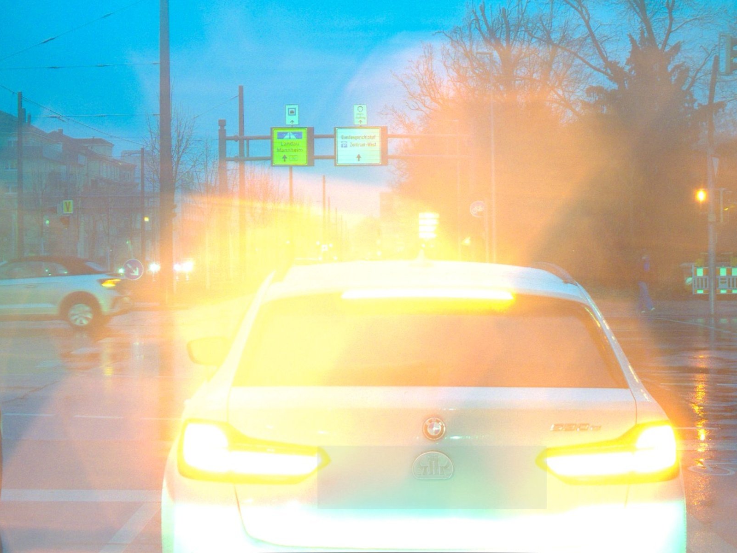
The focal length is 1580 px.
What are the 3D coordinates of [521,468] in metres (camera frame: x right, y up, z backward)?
(0.47, -0.59, -4.87)

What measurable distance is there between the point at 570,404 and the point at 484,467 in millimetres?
329

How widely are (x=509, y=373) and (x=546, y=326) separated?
18 cm

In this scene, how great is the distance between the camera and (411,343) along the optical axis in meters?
4.92

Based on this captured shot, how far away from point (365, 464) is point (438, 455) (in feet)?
0.75

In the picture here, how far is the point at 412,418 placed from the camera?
191 inches

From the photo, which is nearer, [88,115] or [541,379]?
[541,379]

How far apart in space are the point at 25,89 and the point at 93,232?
478 centimetres

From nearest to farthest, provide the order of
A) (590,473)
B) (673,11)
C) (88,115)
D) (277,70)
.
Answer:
(590,473) < (673,11) < (88,115) < (277,70)

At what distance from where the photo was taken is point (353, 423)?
15.9ft

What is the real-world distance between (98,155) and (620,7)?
2966 centimetres

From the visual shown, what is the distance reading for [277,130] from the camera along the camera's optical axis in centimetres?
6921

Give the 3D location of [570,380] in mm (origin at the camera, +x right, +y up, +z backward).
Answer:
(626, -319, -4872)

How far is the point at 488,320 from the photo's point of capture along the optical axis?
4904 mm

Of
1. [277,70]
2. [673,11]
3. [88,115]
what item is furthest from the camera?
[277,70]

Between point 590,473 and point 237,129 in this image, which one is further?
point 237,129

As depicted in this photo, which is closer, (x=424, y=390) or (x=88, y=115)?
(x=424, y=390)

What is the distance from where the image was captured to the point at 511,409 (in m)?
4.91

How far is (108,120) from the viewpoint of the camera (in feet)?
146

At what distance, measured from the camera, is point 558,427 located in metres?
4.87

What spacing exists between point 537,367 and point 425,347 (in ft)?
1.17

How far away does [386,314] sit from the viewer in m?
4.93

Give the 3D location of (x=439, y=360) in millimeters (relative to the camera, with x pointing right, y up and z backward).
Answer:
(222, -259, -4903)
